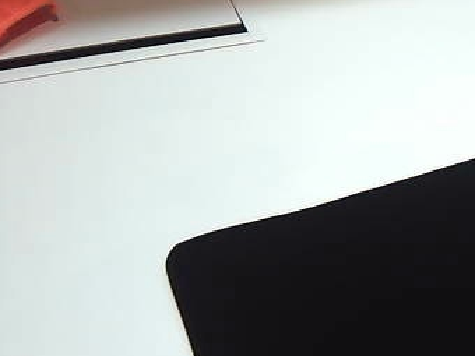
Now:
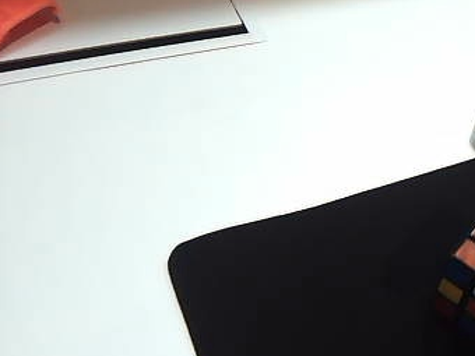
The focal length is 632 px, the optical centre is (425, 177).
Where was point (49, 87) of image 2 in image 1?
[47, 86]
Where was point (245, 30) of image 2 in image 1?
[244, 29]
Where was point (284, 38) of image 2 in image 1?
[283, 37]
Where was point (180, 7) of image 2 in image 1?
[179, 6]
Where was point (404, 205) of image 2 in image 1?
[403, 206]
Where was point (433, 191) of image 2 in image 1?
[433, 192]
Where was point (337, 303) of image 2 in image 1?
[336, 304]
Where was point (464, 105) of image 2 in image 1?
[464, 105]
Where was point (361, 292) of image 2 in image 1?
[360, 293]
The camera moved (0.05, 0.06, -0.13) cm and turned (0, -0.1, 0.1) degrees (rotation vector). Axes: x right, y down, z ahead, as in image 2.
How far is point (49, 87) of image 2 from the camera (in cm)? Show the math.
In image 1: (47, 86)
Lens distortion: small
With the camera's turn undone = (47, 86) rotated by (0, 0.1, -0.1) degrees = (48, 87)
Shift in x = 48 − 49 = -1 px, too small to triangulate
Depth by eye ≈ 49.3 cm
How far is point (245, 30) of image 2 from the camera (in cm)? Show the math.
In image 1: (244, 29)
Lens distortion: small
With the camera's turn undone = (244, 29) rotated by (0, 0.1, -0.1) degrees = (245, 29)
Shift in y = 29 − 30 = -1 px, too small to triangulate
Depth by eye ≈ 57.7 cm
